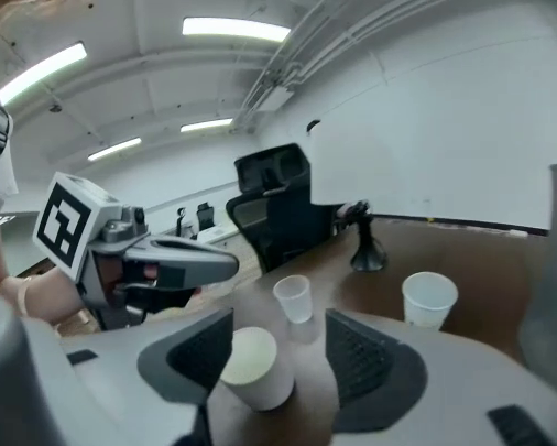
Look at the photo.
Quick one: depth of the cream cup seen at (250, 363) in cm? Roughly is fine. Leave out the unit. Answer: 15
Quick one: depth of pixel (385, 198) in cm? Roughly is fine. Leave out the unit. Answer: 240
Quick one: depth of pixel (178, 151) in cm? Roughly is fine. Leave out the unit. Answer: 406
Quick one: depth of pixel (231, 304) in cm? Roughly is fine. Leave out the unit. Answer: 40
Quick one: depth of pixel (124, 193) in cm? Roughly is fine. Leave out the unit. Answer: 342
Quick one: depth of pixel (410, 133) in cm? Roughly is fine. Leave out the unit. Answer: 174
